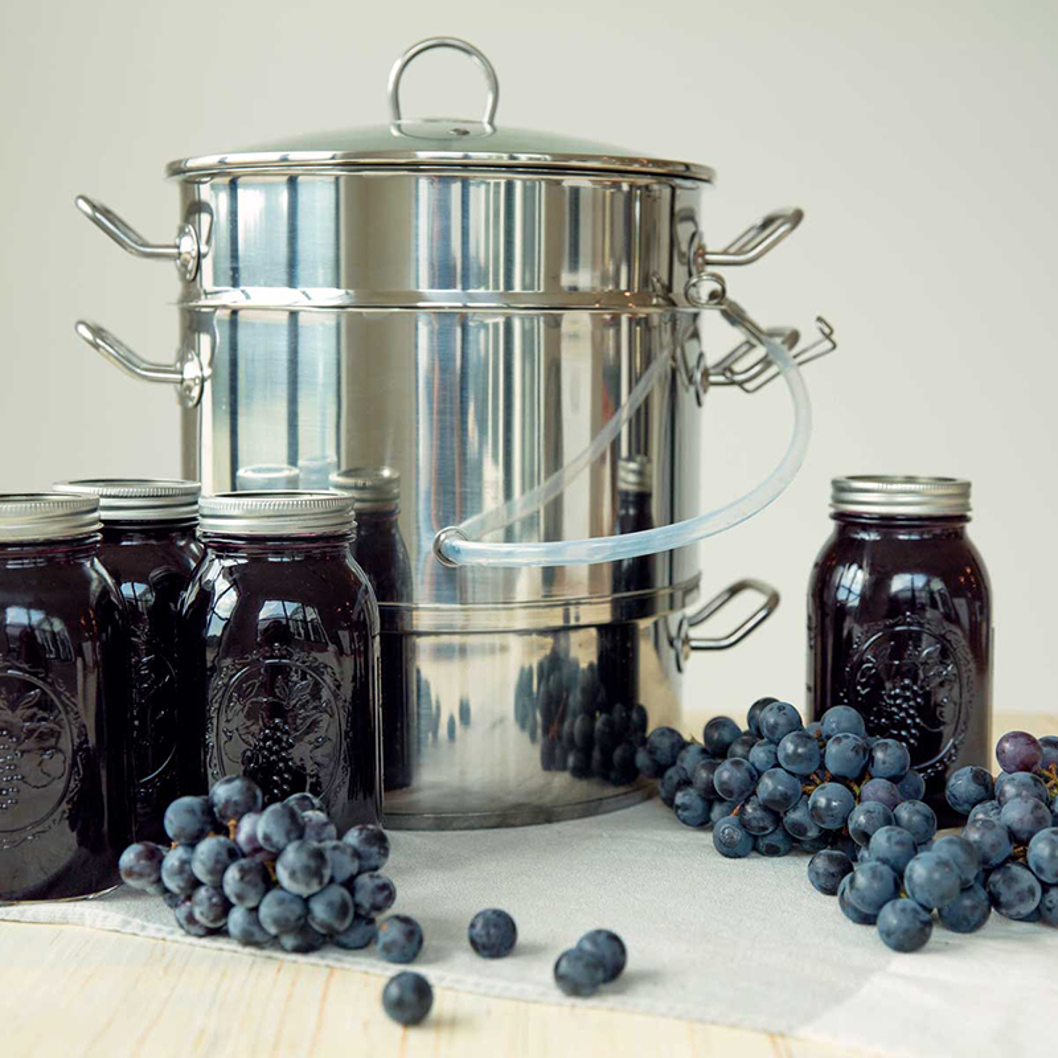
Query: What's the distance from my viewpoint to the clear plastic tube, in centimeters?
Result: 118.1 cm
Query: Between the lid loop handle @ column 433, row 46 and the pot lid @ column 438, row 142, how far is it, in centimeters?
Result: 4.8 cm
Query: From where this photo was taken, how far away is the lid loop handle @ column 433, row 46, in centimeters?
Result: 118.2 cm
